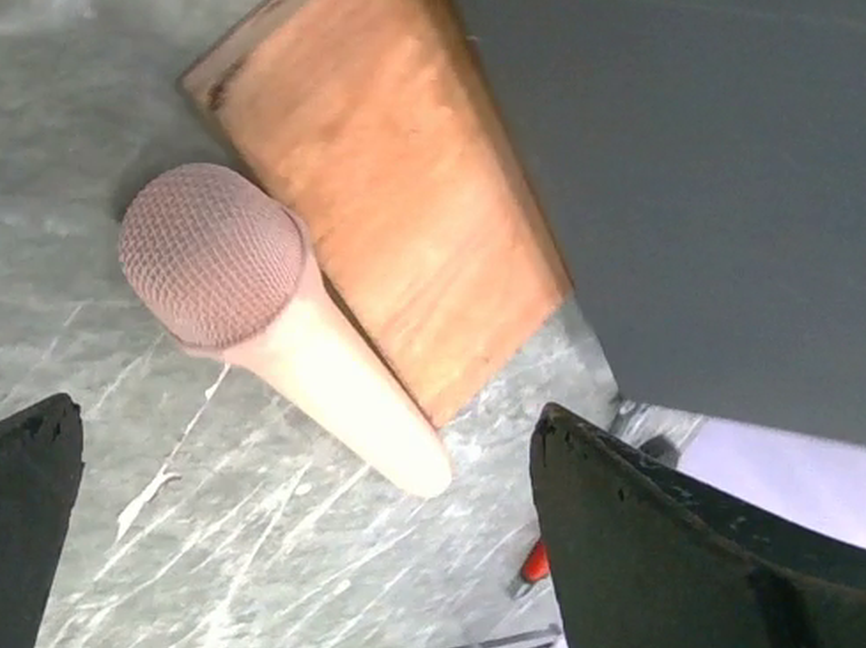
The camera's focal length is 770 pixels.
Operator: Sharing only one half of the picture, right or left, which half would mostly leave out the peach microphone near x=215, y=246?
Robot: Right.
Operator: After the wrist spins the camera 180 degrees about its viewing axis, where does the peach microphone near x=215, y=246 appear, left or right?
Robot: Right.
